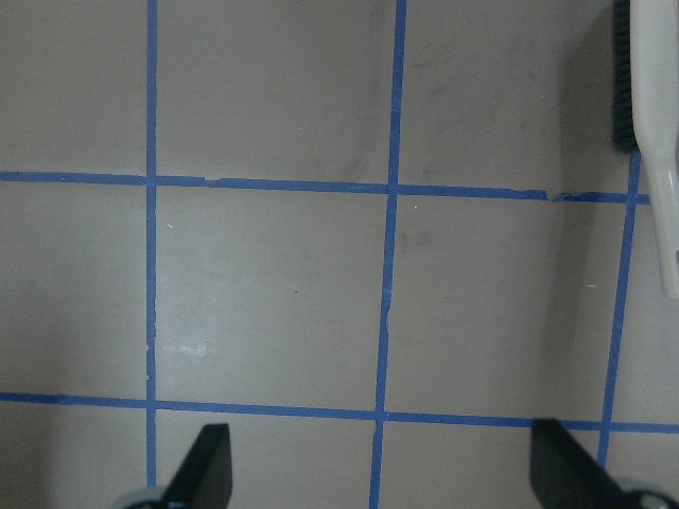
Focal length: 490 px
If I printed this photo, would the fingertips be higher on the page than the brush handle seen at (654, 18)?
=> No.
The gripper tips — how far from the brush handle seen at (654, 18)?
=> Roughly 0.443 meters.
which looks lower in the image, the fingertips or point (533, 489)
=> Point (533, 489).
